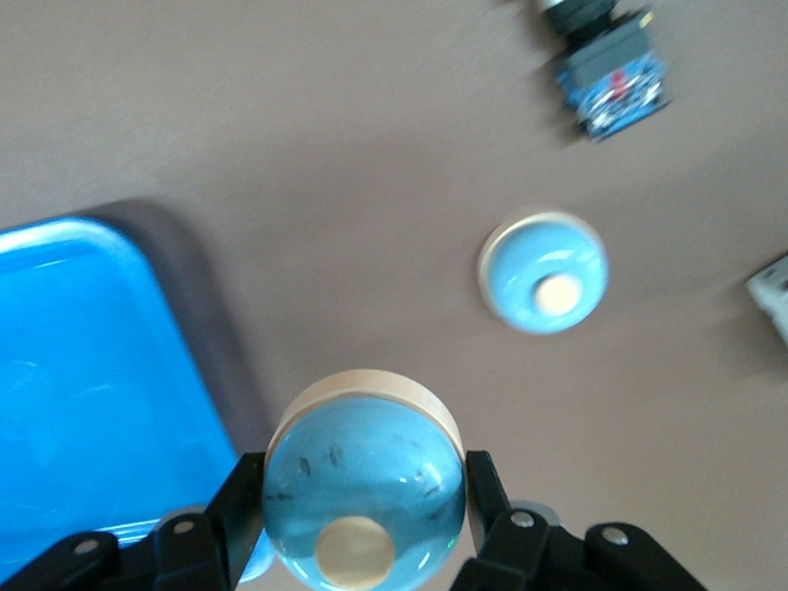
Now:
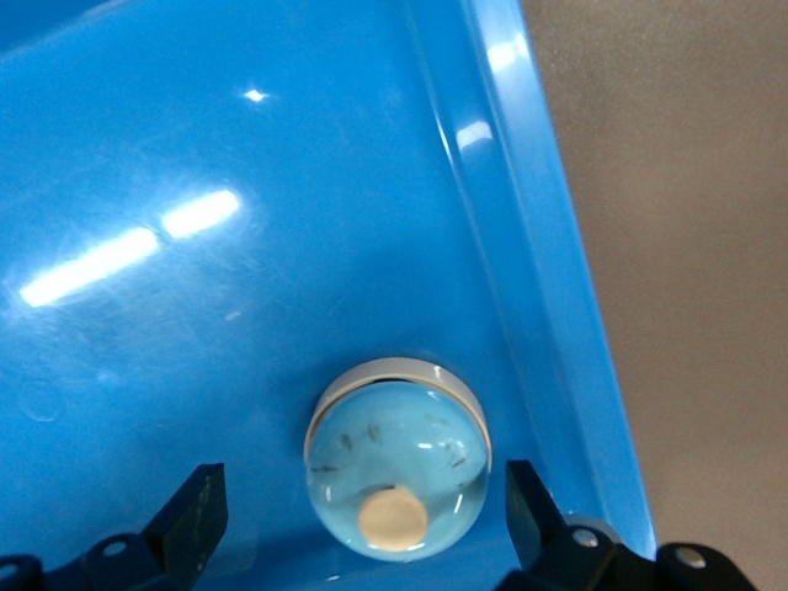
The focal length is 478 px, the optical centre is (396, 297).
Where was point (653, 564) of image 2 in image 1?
on the gripper
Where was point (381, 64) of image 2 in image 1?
[138, 313]
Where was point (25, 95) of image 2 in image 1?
out of view
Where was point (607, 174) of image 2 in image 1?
[260, 368]
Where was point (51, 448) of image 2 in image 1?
out of view
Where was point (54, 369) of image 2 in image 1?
out of view
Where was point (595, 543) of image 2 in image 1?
on the gripper
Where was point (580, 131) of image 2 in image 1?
[244, 349]
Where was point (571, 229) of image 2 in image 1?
[211, 414]
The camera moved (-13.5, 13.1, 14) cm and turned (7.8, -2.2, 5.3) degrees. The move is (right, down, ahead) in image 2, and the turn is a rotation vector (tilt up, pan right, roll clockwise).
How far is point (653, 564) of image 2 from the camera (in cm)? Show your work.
In image 1: it moves with the camera, so can't triangulate
Depth: about 10.1 cm
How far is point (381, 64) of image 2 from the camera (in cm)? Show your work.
In image 1: (138, 313)
Lens distortion: small
With the camera's turn undone = (138, 313) rotated by (-7.8, 2.2, -5.3) degrees = (163, 401)
Disparity in y = 401 - 64 = 337 px
Pixels from centre = 401 - 297 = 104 px
Depth = (focal length * move down - pixels from centre * move ahead) / disparity = (478 * 13.1 - 104 * 14) / 337 = (6261.8 - 1456) / 337 = 4805.8 / 337 = 14.3 cm
